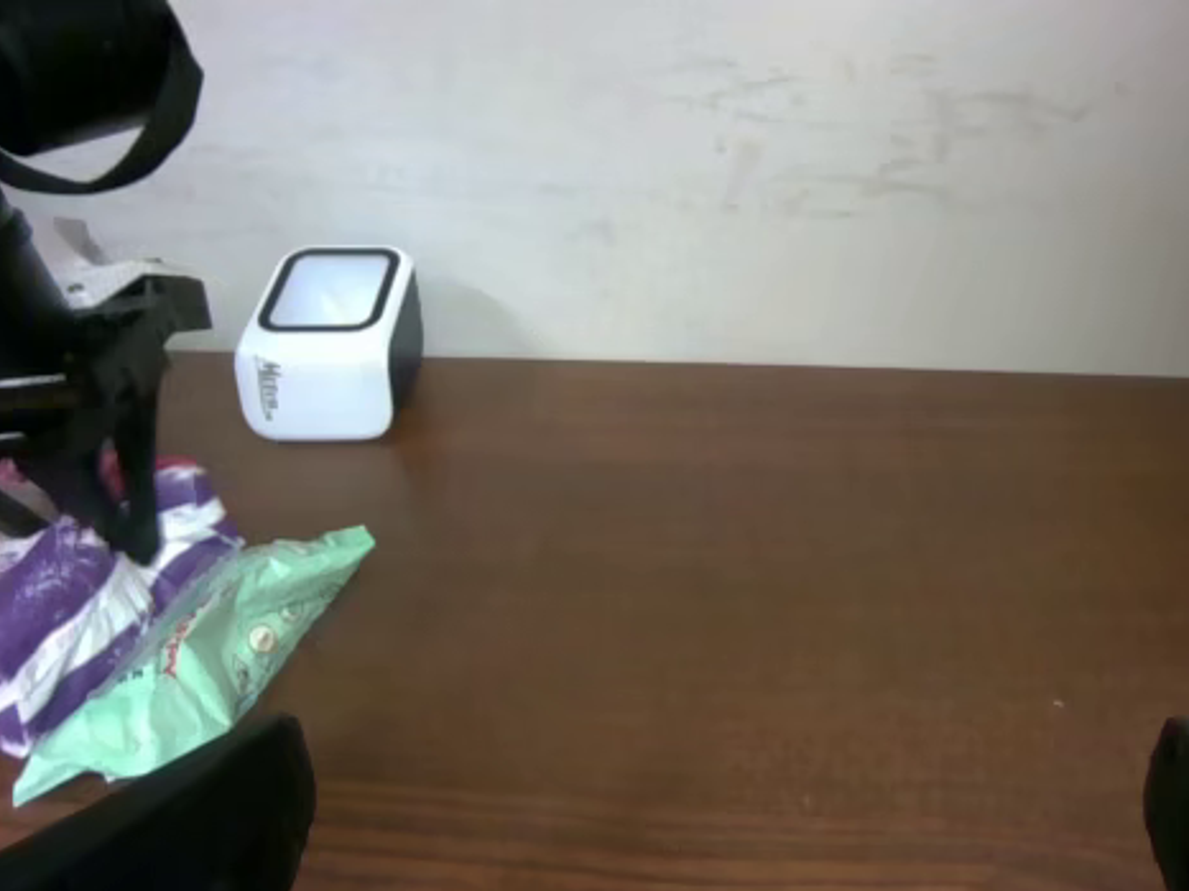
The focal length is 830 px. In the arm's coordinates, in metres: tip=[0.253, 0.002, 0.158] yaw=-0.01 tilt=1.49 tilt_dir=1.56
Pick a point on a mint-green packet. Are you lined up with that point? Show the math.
Mint-green packet: pixel (169, 705)
Spot straight below the gripper: below the image
Error right in the image: about -0.187 m
Error up in the image: about 0.137 m
Image right, in the arm's axes = (cos(yaw), sin(yaw)) = (cos(-0.01), sin(-0.01)) = (1.000, -0.010)
Image up, in the arm's axes = (-sin(yaw), cos(yaw)) = (0.010, 1.000)
Move = error right * image right + error up * image up = -0.187 * (1.000, -0.010) + 0.137 * (0.010, 1.000) = (-0.186, 0.139) m
Goal = tip + move = (0.253, 0.002) + (-0.186, 0.139) = (0.067, 0.141) m
Length of the move = sqrt((-0.186)^2 + 0.139^2) = 0.232 m
Lined up (within 0.02 m)? 0.232 >= 0.02, so no
